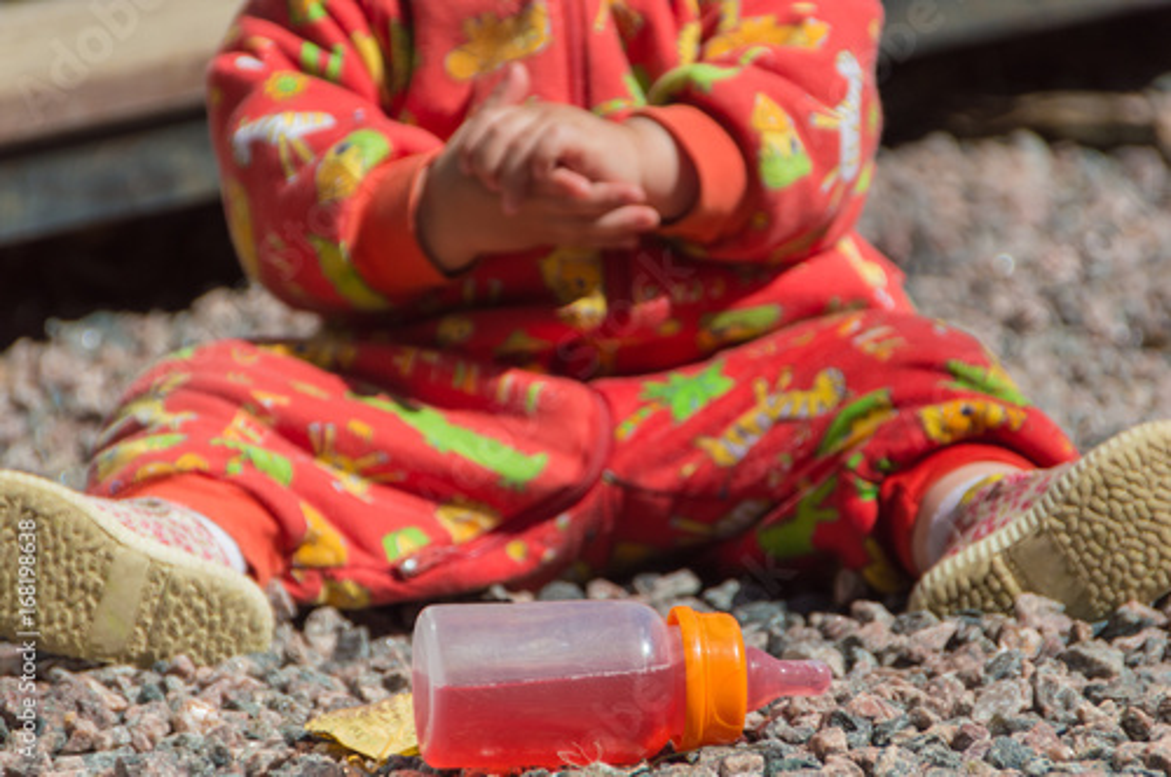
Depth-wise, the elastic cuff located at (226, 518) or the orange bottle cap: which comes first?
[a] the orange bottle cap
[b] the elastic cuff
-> [a] the orange bottle cap
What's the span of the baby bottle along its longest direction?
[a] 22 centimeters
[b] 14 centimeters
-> [b] 14 centimeters
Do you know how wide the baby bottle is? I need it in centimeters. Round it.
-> 5 centimeters
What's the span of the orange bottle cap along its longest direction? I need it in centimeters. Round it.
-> 4 centimeters
